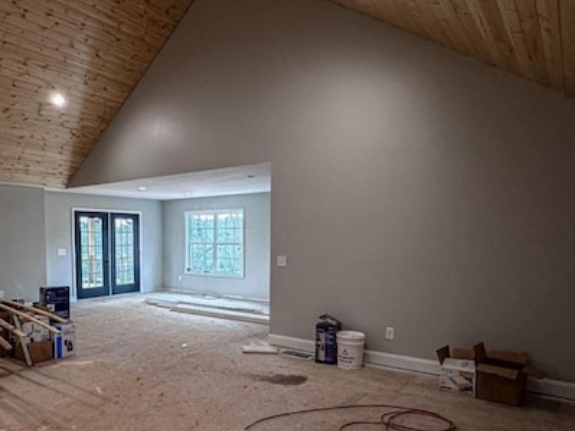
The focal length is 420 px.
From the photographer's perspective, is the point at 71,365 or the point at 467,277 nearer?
the point at 467,277

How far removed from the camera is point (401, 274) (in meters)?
4.42

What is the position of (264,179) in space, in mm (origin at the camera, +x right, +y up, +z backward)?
(-357, 590, -6710)

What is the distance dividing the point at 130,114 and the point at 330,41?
3885 mm

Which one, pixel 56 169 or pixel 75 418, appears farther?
pixel 56 169

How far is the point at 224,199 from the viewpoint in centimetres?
928

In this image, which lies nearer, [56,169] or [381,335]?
[381,335]

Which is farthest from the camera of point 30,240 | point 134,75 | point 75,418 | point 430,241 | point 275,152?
point 30,240

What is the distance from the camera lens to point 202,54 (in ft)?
20.0

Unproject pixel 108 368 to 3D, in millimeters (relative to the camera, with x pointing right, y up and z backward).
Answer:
(-1937, -1659, -4668)

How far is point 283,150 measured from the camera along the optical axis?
5.25 m

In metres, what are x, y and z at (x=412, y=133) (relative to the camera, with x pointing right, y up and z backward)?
(1.34, 0.88, -4.35)

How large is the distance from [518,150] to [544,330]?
1665 millimetres

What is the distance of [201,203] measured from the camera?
974cm

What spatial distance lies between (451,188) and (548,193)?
85cm

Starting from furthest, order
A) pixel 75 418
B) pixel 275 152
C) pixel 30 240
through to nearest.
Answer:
pixel 30 240
pixel 275 152
pixel 75 418

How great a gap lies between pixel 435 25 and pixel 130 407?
424cm

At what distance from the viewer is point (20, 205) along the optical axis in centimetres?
828

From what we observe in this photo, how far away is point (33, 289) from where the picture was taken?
8.49 m

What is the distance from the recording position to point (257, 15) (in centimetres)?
548

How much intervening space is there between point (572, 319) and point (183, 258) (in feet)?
27.4

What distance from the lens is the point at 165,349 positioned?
211 inches

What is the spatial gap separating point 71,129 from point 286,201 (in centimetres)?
430
